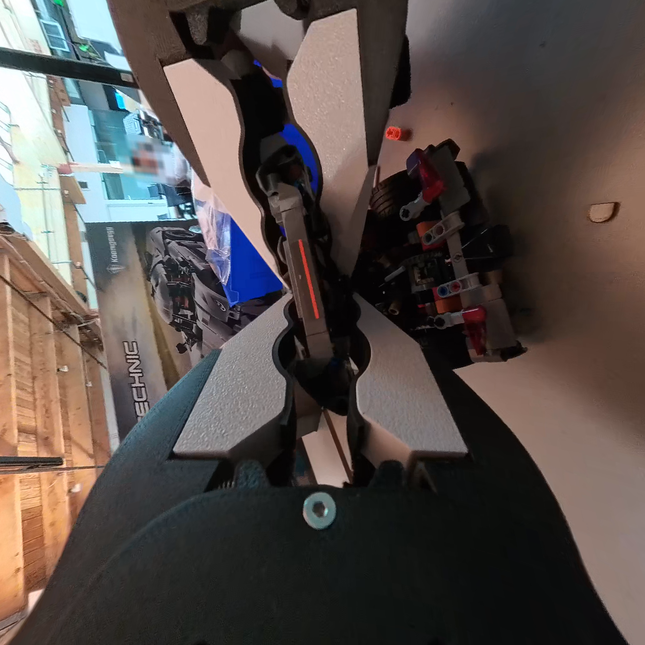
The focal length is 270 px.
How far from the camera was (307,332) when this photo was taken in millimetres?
96

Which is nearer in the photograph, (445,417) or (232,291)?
(445,417)

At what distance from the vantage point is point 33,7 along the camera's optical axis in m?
3.806

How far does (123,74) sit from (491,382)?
1.397 meters

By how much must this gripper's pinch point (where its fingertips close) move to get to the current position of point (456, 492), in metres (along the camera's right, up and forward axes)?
(0.027, -0.050, -0.097)

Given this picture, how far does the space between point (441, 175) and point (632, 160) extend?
0.071m

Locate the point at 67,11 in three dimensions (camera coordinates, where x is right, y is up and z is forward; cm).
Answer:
(-376.3, 459.1, 399.6)

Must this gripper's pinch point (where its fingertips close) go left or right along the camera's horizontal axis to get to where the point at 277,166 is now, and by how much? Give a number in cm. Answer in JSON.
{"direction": "left", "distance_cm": 1.9}

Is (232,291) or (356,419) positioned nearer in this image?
(356,419)

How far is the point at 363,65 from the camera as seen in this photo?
8.3cm

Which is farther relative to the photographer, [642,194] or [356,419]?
[642,194]

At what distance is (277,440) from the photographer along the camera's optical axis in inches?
2.79

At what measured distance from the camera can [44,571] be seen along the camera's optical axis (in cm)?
365.1

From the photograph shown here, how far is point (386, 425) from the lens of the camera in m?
0.068

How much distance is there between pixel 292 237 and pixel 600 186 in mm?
136

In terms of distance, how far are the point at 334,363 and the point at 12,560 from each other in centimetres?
496.6

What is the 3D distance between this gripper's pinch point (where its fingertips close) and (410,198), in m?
0.077

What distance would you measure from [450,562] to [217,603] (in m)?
0.036

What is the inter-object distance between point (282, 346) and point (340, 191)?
6.6cm

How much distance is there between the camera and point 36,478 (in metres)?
3.922

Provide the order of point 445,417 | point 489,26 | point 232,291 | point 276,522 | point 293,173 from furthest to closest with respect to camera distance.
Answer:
point 232,291, point 489,26, point 293,173, point 445,417, point 276,522

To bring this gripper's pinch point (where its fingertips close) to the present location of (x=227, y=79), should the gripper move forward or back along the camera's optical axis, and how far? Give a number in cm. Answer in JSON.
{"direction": "back", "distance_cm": 5.7}

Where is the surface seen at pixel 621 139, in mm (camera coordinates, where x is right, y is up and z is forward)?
(121, 74, 110)

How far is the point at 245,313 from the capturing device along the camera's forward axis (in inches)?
17.43

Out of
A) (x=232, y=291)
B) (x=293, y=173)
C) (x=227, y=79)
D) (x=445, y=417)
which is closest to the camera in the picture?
(x=445, y=417)

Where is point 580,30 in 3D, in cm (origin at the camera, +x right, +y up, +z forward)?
(10.8, 12.2, 11.3)

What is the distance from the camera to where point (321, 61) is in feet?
0.278
